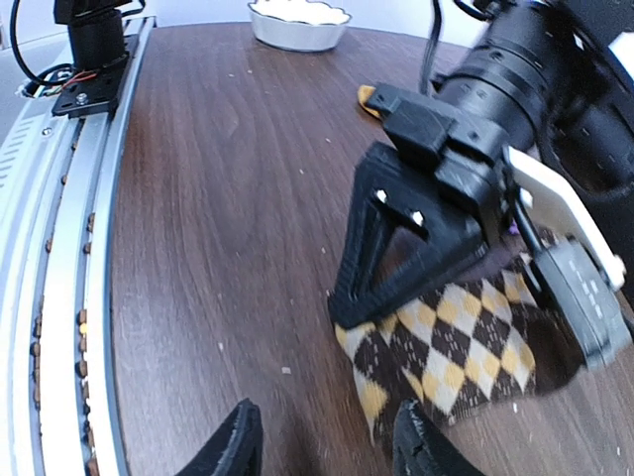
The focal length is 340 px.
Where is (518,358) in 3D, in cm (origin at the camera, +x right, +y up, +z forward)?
(12.0, -7.5, 17.2)

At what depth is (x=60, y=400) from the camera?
115 mm

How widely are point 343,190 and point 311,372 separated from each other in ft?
0.423

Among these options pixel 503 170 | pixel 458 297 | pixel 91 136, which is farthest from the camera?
pixel 91 136

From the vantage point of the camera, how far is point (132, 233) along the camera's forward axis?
0.599 ft

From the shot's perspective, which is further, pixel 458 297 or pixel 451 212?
pixel 458 297

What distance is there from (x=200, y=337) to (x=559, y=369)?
221 mm

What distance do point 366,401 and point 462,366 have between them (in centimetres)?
5.6

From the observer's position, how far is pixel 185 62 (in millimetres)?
328

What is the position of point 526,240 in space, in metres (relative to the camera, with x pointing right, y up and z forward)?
(0.087, -0.002, 0.125)

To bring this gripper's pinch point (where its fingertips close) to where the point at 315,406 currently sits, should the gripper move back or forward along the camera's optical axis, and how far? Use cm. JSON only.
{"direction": "forward", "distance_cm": 5.2}

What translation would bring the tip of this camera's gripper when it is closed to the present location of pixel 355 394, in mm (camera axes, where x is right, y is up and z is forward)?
(15, -22, 59)

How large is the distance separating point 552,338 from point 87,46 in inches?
18.77

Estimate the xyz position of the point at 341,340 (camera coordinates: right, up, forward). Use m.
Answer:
(0.010, -0.053, 0.164)

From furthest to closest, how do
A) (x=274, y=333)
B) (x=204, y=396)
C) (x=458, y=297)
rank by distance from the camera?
(x=458, y=297) > (x=274, y=333) > (x=204, y=396)

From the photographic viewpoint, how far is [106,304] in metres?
0.152

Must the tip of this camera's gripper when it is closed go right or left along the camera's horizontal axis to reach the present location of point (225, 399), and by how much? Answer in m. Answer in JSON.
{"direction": "left", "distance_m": 0.046}

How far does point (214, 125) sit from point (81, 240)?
14.2 cm

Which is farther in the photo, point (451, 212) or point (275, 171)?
point (275, 171)

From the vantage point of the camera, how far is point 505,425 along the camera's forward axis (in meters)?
0.147

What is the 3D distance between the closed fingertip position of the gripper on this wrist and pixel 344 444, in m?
0.060

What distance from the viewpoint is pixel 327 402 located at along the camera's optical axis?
0.146 metres

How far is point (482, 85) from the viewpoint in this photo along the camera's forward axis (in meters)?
0.132

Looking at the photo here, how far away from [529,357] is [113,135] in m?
0.347

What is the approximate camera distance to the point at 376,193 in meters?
0.151

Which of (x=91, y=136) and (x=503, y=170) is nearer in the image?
(x=503, y=170)

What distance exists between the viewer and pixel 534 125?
0.132 m
